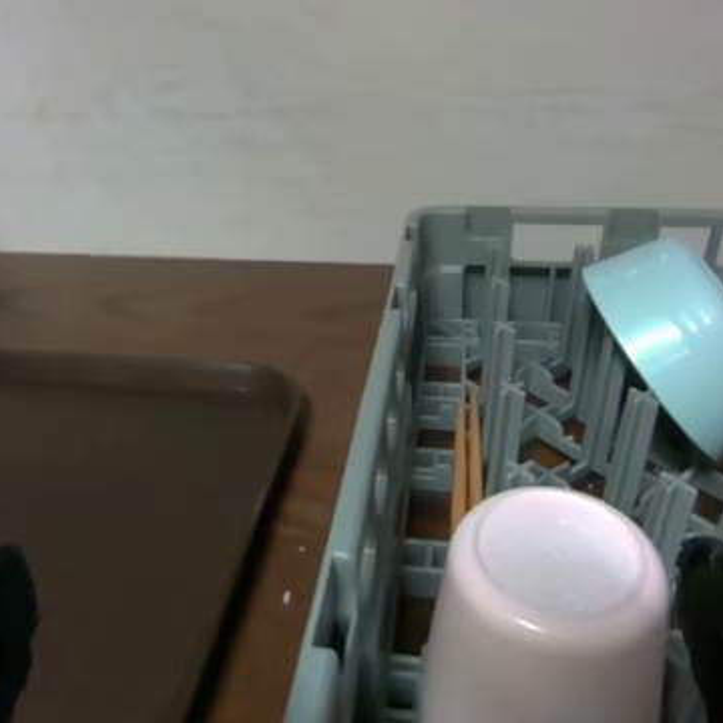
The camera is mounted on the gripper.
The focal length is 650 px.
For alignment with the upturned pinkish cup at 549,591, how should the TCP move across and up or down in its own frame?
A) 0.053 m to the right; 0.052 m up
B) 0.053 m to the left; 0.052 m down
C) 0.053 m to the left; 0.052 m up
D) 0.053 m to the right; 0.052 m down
D) 0.053 m to the right; 0.052 m down
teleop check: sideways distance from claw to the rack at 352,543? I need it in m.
0.003 m to the right
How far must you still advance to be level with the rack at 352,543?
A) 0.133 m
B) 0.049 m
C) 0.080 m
C) 0.080 m
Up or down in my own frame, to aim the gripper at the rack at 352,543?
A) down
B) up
A) down
